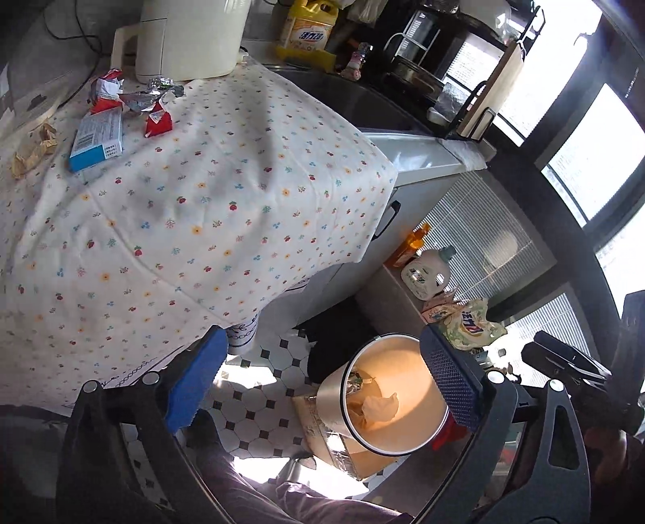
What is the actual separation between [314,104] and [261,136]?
0.138m

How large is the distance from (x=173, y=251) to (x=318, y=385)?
39.06 inches

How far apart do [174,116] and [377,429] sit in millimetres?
740

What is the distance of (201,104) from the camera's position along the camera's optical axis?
273 millimetres

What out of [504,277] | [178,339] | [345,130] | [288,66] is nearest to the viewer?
[178,339]

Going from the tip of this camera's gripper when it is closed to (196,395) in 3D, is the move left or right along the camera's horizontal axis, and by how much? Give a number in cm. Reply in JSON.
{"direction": "left", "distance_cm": 4.7}

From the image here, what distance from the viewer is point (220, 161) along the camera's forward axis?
219 millimetres

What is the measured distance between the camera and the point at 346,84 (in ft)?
1.832

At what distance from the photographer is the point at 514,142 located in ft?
1.709

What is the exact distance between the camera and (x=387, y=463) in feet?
1.625

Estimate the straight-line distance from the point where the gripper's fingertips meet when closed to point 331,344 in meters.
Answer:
1.032

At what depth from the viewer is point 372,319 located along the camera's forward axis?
113.1cm

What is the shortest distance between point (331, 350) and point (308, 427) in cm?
39.1

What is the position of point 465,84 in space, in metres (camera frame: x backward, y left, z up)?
(-0.578, -0.483, 0.584)

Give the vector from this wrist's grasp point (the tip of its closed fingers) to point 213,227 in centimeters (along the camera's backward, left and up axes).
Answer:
(-5.7, 8.8, 6.0)

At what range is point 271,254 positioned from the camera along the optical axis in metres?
0.260

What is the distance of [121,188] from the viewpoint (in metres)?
0.163

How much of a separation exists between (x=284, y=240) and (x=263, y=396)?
2.896 ft

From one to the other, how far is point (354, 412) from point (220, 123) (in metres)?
0.660

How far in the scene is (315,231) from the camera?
28.5 centimetres

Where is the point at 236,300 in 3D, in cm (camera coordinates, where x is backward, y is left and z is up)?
(-27.8, 10.2, -5.1)

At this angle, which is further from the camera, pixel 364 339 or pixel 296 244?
pixel 364 339

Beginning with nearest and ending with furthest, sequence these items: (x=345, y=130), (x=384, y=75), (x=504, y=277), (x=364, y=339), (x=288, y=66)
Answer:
(x=345, y=130), (x=288, y=66), (x=384, y=75), (x=504, y=277), (x=364, y=339)

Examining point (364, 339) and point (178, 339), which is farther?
point (364, 339)

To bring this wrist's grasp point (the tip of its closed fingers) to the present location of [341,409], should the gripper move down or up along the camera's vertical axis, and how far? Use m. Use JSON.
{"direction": "down", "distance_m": 0.209}

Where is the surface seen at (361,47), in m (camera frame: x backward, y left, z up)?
(-0.485, -0.106, 0.571)

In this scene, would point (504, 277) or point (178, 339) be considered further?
point (504, 277)
